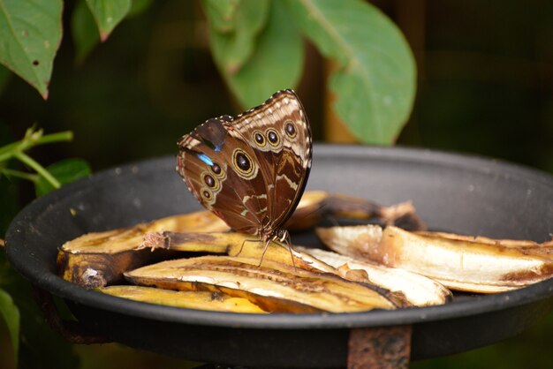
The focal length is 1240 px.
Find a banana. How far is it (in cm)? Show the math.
Location: (262, 284)
Edge pixels: (124, 274), (395, 305)
Size in pixels = sqrt((395 - 124)^2 + (305 - 274)^2) = 273 px
True size ≈ 13.3 cm
Depth = focal length * true size / size in pixels = 1240 * 13.3 / 273 = 60.4 cm
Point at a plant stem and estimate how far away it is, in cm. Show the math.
Location: (37, 169)
Edge pixels: (15, 153), (60, 186)
Size in pixels = sqrt((60 - 15)^2 + (186 - 153)^2) = 56 px
True size ≈ 3.4 cm
Depth = focal length * true size / size in pixels = 1240 * 3.4 / 56 = 75.3 cm
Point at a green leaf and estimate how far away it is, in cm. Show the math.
Location: (63, 174)
Edge pixels: (34, 188), (87, 162)
Size in pixels = sqrt((87 - 34)^2 + (188 - 162)^2) = 59 px
True size ≈ 3.7 cm
Depth = focal length * true size / size in pixels = 1240 * 3.7 / 59 = 77.8 cm
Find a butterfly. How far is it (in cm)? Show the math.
Location: (251, 165)
Edge pixels: (217, 214), (297, 96)
Size in pixels = sqrt((297 - 217)^2 + (214 - 96)^2) = 143 px
True size ≈ 7.6 cm
Depth = focal length * true size / size in pixels = 1240 * 7.6 / 143 = 65.9 cm
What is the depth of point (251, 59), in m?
0.849
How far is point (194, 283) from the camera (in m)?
0.615
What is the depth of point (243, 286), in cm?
60.5
